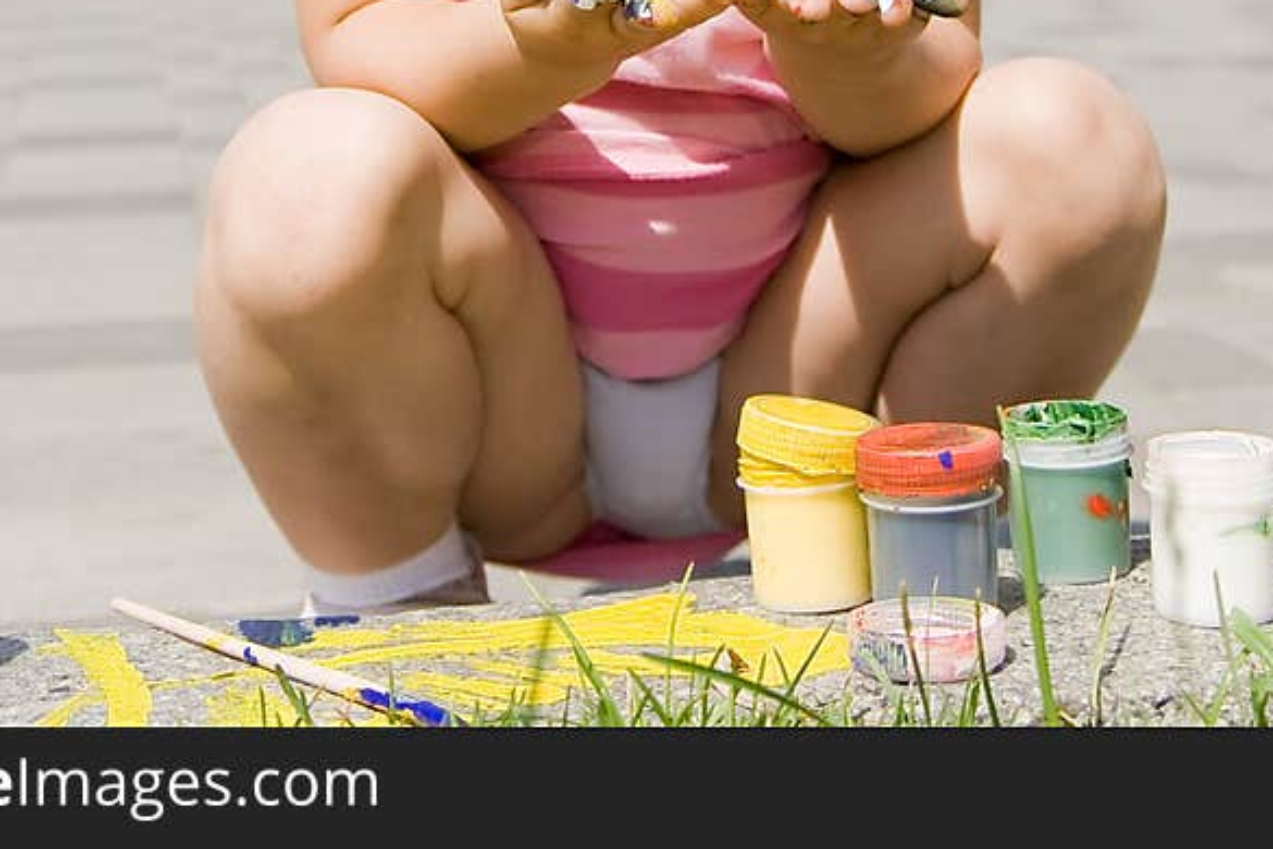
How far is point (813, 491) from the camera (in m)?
1.299
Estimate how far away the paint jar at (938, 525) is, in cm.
127.4
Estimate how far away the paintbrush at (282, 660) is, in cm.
122.0
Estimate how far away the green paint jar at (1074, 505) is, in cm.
130.3
